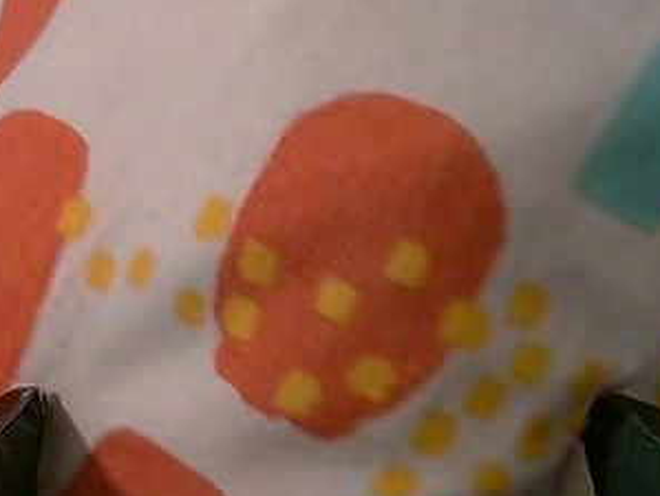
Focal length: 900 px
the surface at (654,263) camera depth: 4 in
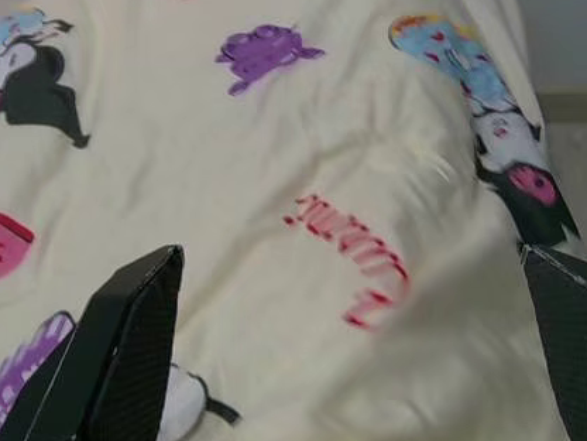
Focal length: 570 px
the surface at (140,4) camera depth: 26 in
